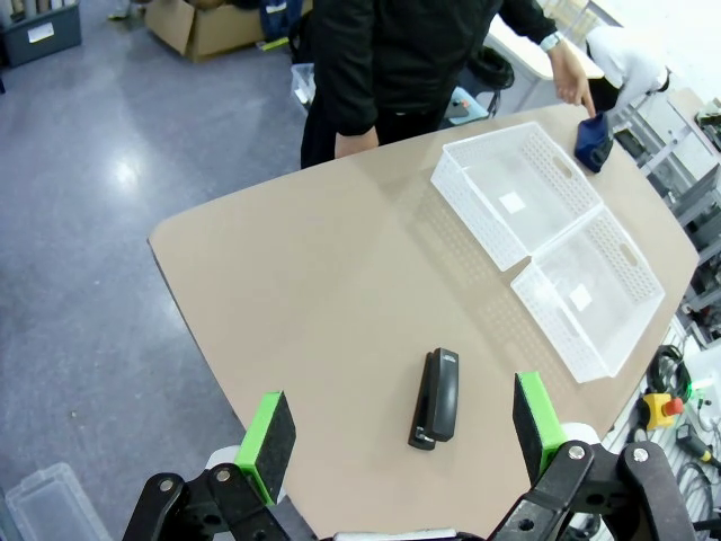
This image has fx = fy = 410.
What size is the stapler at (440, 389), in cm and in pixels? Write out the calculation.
Real size ≈ 12.1 cm
Edge pixels: (428, 450), (449, 350)
Size in the image = √((449 - 428)² + (450 - 350)²) = 102 px
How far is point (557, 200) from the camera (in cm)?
74.2
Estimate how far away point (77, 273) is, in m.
1.231
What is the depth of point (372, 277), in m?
0.537
